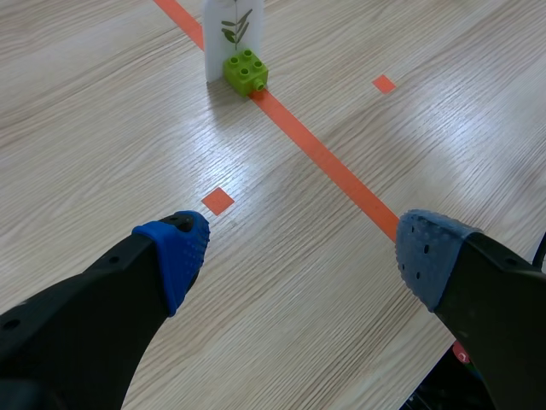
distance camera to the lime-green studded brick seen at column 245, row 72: 31.2cm.
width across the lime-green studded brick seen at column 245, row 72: 4.0cm.
